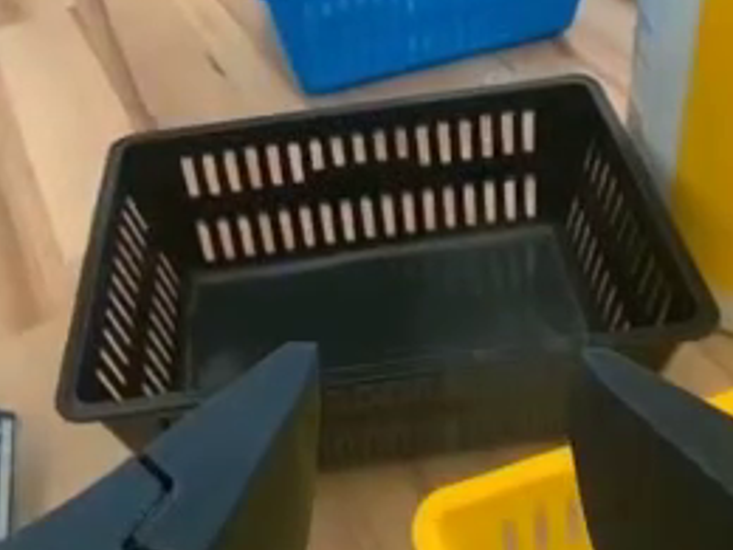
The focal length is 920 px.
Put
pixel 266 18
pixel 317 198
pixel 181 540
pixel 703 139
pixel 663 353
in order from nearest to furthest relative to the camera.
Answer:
pixel 181 540 < pixel 663 353 < pixel 703 139 < pixel 317 198 < pixel 266 18

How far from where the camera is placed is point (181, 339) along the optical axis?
295 mm

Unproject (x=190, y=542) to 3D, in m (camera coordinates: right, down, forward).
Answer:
(-0.012, 0.018, 0.062)

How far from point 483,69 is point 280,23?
9.3cm

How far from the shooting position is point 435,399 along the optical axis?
0.232m

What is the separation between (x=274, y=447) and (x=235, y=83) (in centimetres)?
34.9

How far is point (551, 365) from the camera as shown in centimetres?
22.5

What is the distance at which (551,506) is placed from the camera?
0.185 metres

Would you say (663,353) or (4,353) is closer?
(663,353)

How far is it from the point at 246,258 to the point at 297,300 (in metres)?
0.027

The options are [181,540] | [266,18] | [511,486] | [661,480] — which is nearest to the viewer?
[181,540]

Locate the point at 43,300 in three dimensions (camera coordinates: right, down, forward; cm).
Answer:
(-11.1, 0.8, 31.8)

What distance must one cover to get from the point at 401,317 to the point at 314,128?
0.217ft

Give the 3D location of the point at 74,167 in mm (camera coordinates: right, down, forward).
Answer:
(-119, -44, 374)

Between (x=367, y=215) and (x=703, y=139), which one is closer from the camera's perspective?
(x=703, y=139)

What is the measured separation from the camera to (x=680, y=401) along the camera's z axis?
9.0 cm

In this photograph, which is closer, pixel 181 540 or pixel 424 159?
pixel 181 540

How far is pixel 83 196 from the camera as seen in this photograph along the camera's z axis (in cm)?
35.9

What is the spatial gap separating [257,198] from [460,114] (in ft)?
0.239

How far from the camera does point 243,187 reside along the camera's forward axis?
11.97 inches

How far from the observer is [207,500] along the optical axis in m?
0.068

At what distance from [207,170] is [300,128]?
0.037m

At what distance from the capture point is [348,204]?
30.9 centimetres
